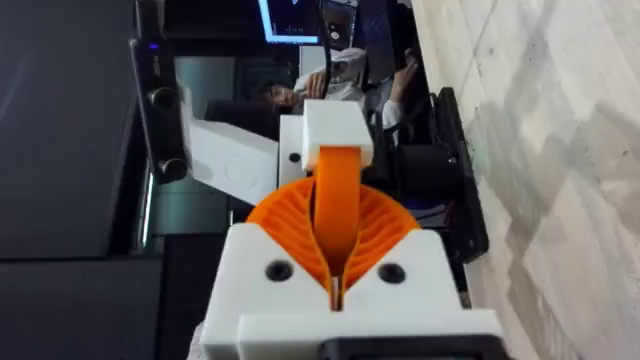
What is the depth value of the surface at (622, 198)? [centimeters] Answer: 20.1 centimeters.
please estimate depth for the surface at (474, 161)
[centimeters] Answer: 38.4 centimeters.
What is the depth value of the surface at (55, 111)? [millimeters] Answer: 2735 millimeters.
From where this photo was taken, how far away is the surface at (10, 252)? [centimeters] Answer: 243.0 centimeters.
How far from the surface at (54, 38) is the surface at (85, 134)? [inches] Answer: 35.2 inches.
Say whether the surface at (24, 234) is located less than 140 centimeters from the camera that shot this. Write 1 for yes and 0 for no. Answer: 0
